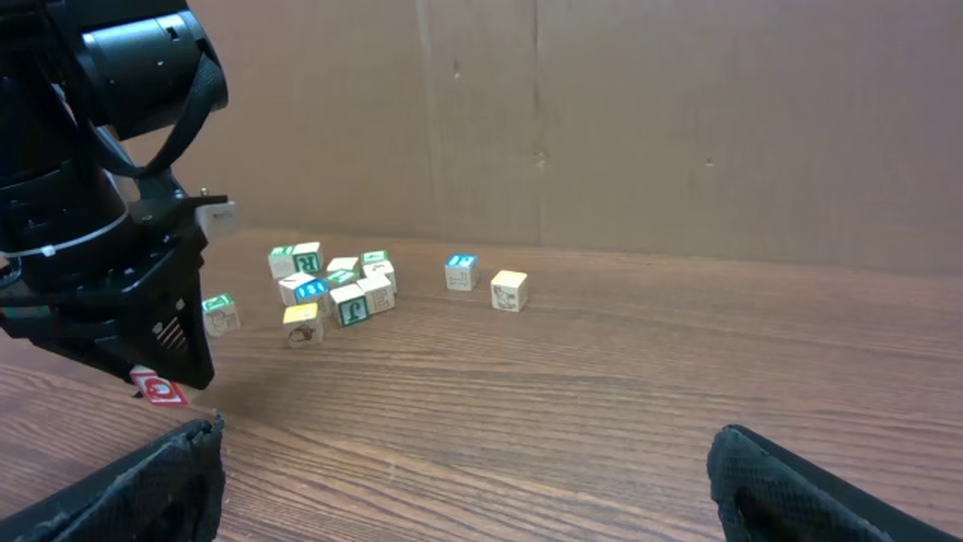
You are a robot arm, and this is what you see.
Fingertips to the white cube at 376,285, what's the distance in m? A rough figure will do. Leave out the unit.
0.43

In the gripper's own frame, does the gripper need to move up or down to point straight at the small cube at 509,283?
down

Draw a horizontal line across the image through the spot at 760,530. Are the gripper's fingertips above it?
Yep

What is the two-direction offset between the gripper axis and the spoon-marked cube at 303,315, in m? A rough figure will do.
left 0.17, down 0.16

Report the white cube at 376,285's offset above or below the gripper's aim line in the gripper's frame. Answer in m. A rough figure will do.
down 0.16

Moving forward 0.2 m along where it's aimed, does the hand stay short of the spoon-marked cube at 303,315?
Yep

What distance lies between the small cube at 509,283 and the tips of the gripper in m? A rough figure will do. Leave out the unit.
0.40

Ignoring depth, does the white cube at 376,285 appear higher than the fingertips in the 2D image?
Yep

